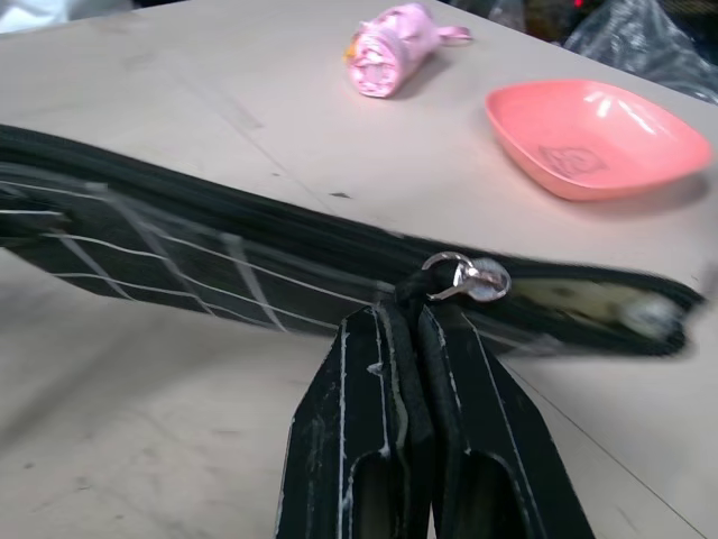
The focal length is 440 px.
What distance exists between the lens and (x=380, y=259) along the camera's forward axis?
98 mm

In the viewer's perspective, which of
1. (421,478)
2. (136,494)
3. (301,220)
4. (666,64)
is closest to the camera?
(421,478)

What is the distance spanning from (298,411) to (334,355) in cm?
1.1

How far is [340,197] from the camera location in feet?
1.007

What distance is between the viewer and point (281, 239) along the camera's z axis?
9.5 centimetres

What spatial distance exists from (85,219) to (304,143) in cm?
24.3

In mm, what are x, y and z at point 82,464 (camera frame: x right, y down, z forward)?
(-115, 80, 180)

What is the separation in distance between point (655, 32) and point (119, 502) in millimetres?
951

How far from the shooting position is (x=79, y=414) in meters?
0.193

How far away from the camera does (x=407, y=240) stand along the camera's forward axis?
102 millimetres

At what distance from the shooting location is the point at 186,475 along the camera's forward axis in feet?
0.587

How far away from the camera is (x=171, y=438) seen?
0.189m

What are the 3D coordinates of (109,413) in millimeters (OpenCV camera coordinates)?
(-112, 64, 195)

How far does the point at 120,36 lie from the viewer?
1.604 ft

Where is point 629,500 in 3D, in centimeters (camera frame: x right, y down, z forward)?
(11.2, 9.4, 17.9)

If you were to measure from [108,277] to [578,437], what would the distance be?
0.685ft

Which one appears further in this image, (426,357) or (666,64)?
(666,64)

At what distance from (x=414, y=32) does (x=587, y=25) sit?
58.8 cm

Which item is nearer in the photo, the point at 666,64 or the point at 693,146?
the point at 693,146

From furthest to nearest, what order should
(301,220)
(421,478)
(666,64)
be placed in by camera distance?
(666,64)
(301,220)
(421,478)

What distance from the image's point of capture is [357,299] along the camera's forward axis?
0.359 ft

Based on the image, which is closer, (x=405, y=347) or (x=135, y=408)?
(x=405, y=347)
